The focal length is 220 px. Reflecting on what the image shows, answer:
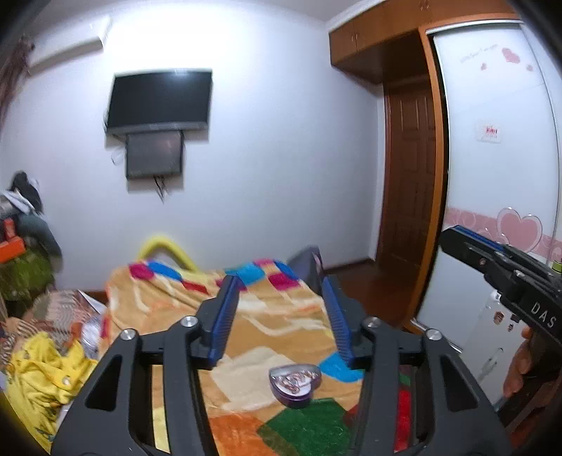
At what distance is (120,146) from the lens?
3.517 ft

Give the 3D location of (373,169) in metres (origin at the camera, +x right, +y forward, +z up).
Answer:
(0.957, 2.058, 0.597)

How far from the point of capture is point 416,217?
5.639 ft

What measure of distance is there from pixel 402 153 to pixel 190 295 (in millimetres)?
2080

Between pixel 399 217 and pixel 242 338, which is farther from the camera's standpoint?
pixel 399 217

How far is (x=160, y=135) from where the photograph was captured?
112.6cm

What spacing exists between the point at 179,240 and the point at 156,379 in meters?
1.219

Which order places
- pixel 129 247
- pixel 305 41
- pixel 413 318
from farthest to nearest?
pixel 305 41, pixel 129 247, pixel 413 318

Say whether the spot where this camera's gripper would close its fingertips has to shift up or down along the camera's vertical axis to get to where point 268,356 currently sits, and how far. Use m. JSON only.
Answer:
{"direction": "down", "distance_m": 0.257}

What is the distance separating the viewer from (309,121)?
162.5 cm

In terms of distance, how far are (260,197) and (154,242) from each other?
841 mm

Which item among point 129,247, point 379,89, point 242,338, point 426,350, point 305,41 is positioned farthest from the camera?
point 379,89

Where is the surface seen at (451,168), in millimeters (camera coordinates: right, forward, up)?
(939, 890, 321)

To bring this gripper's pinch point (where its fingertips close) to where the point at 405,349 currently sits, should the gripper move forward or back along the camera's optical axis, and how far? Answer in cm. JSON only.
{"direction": "back", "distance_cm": 6.7}

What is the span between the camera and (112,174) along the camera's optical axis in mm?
1092

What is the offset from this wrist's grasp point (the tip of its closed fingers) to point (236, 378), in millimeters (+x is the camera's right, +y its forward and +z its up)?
(-91, 220, -272)

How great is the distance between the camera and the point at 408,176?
5.765 feet

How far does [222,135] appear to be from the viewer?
4.505 feet

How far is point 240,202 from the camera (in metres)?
1.543

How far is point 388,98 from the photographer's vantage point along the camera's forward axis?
1.772 meters

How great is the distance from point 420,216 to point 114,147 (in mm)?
2503

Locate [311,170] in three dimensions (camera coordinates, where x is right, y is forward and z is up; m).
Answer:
(0.250, 1.736, 0.462)

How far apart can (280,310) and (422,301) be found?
1.004m

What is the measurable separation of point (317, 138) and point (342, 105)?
46.7 centimetres

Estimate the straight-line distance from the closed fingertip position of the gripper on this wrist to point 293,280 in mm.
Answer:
783

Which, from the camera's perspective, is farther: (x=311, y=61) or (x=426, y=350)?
(x=311, y=61)

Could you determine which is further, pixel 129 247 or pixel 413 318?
pixel 129 247
